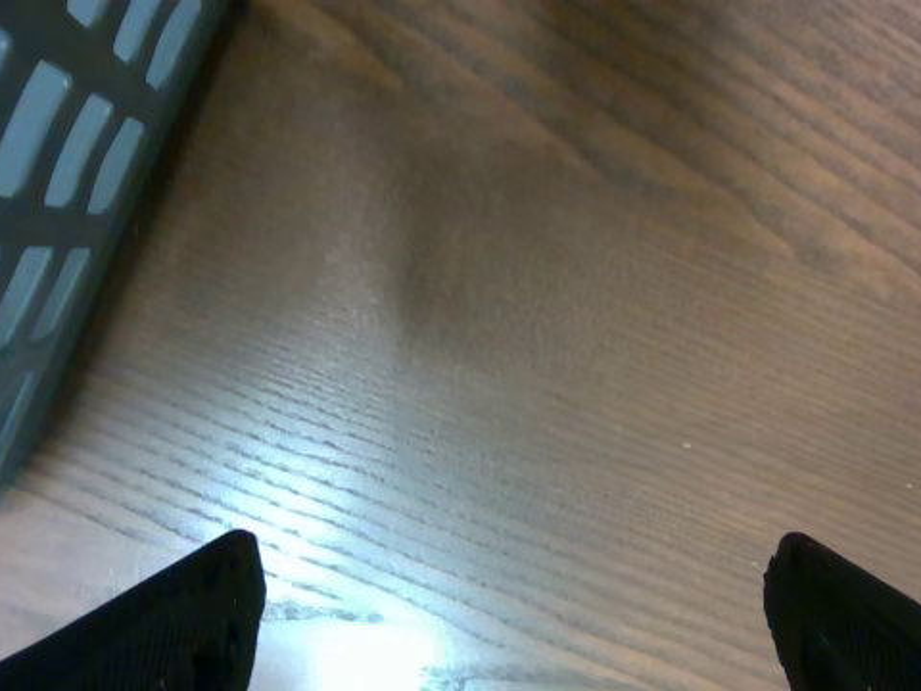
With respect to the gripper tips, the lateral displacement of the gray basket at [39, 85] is 0.09 metres left.
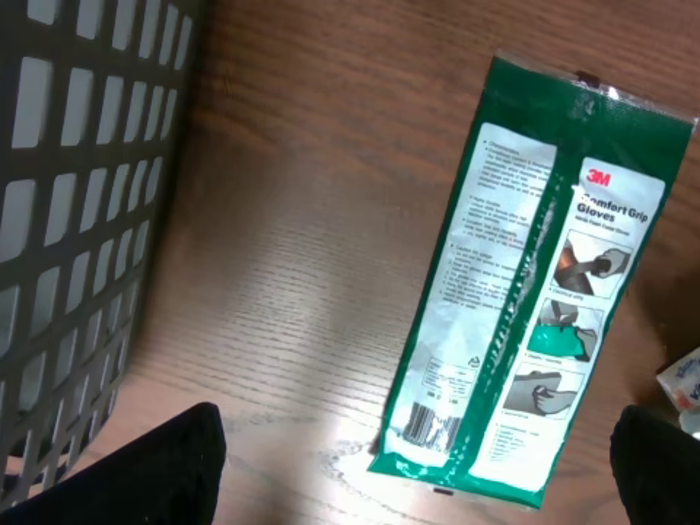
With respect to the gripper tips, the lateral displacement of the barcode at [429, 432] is 0.01 metres right.
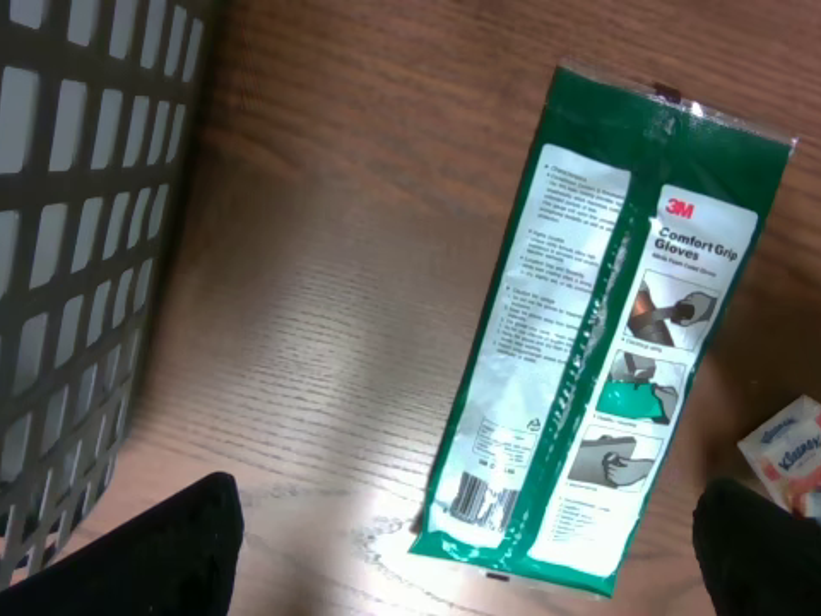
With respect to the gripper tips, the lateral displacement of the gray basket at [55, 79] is 0.11 metres left.
